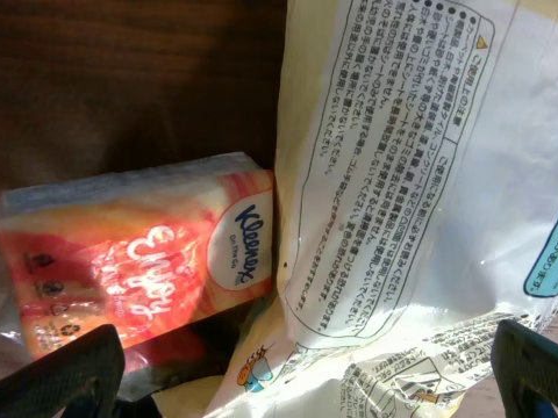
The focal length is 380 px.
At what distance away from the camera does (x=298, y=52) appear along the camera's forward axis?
0.321 feet

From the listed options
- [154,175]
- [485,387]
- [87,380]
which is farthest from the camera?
[485,387]

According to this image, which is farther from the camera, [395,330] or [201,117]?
[201,117]

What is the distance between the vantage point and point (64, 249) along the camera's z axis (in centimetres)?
9.7

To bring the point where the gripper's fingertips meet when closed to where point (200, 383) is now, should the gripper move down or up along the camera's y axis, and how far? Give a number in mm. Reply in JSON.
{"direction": "down", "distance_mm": 44}

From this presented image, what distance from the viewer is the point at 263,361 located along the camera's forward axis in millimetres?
109

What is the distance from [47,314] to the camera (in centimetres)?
10.3

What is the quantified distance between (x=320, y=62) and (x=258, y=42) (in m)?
0.037

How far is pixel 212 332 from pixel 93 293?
92 millimetres

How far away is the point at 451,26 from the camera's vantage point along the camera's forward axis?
8.2cm

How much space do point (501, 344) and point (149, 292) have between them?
0.316 feet

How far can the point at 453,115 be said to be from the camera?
0.084 m

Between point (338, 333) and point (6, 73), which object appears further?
point (6, 73)

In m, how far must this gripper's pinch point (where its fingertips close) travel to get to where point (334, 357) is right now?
0.028

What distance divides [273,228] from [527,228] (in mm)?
77

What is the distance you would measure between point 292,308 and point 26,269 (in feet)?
0.216

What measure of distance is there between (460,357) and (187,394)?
0.113m

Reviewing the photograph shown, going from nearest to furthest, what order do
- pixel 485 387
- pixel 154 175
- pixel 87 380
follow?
pixel 87 380 < pixel 154 175 < pixel 485 387

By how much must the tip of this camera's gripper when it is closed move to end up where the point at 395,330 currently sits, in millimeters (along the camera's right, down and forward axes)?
(24, -1, 4)

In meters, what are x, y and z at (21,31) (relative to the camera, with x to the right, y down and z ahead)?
(-0.083, -0.058, 0.129)

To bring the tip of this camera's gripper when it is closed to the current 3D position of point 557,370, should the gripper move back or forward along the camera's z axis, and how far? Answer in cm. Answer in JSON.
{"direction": "back", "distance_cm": 2.8}

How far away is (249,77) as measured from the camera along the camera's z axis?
126 mm

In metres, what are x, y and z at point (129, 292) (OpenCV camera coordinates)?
(-0.042, 0.024, 0.111)

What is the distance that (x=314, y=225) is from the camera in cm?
9.6

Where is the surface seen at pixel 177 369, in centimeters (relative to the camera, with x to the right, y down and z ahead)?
(-4.6, 7.3, 17.4)

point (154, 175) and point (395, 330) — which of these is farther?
point (154, 175)

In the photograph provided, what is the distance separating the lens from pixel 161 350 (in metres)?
0.167
